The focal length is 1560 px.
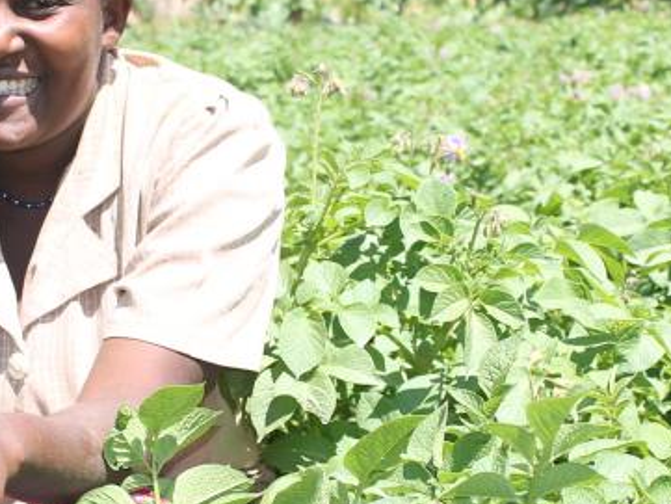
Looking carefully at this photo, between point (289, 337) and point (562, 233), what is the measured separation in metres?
0.60

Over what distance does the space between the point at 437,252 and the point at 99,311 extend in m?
0.49

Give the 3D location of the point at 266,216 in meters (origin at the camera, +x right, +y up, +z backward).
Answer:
(-0.09, 0.05, -2.05)

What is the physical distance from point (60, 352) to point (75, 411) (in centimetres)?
34

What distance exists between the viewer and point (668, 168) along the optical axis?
3224 mm

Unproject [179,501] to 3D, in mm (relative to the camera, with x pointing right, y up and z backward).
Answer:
(-130, -207, -1282)

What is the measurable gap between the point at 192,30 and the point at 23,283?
495 inches

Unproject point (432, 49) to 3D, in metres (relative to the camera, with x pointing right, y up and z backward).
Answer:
(0.53, 1.13, -8.79)

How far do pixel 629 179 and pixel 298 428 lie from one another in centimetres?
129

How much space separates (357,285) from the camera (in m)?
2.09

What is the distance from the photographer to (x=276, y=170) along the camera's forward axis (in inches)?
83.0

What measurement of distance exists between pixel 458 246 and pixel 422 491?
2.88ft

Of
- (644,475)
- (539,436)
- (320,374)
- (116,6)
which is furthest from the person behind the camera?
(116,6)

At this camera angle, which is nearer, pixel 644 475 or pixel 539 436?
pixel 539 436

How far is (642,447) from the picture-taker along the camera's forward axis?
1.63 m

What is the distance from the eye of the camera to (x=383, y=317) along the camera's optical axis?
1.99 meters

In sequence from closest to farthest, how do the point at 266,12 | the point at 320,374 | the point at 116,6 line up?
the point at 320,374 → the point at 116,6 → the point at 266,12

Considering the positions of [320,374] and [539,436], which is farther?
[320,374]

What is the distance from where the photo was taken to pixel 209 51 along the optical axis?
34.3ft

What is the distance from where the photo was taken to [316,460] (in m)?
1.99

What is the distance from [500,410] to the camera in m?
1.52

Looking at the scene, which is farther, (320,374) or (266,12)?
(266,12)

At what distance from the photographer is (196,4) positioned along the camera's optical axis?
1919cm
